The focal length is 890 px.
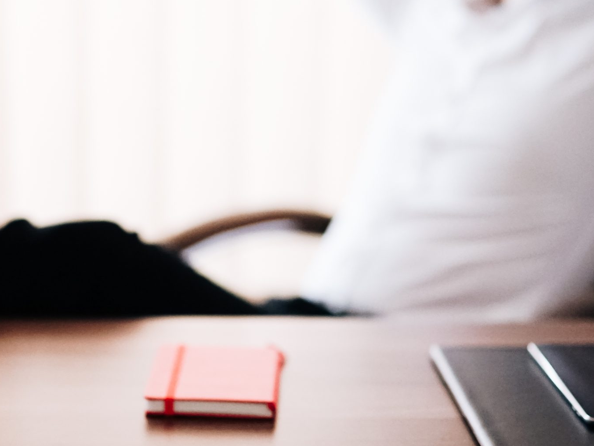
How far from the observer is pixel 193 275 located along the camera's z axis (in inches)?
39.7

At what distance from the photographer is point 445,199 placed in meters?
1.36

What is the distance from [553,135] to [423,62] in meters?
0.29

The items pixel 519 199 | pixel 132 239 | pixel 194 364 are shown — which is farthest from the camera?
pixel 519 199

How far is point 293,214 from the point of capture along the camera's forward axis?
1.54 m

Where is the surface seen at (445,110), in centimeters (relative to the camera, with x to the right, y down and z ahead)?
(23, -17, 142)

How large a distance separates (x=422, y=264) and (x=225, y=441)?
2.41 feet

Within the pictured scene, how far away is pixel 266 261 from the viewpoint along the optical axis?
6.88 feet

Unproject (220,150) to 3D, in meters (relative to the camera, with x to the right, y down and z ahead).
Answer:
(-0.17, -0.16, 1.97)

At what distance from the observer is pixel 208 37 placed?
1932 millimetres

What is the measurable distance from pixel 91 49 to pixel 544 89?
1.01 meters

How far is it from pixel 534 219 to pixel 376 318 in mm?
338

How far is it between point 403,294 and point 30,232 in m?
0.63

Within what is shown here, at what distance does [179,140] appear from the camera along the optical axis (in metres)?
1.97

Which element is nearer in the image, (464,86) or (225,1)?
(464,86)

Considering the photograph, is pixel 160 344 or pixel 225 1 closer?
pixel 160 344

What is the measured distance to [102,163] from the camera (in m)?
1.95

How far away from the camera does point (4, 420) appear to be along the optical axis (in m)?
0.69

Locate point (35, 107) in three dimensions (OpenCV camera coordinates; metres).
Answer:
(-0.57, -0.25, 1.91)

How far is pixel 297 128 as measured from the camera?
1.97m

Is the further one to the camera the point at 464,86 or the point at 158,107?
the point at 158,107

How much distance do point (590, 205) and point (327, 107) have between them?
0.81 m

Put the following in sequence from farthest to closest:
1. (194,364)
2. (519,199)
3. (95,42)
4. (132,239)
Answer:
(95,42) > (519,199) > (132,239) > (194,364)
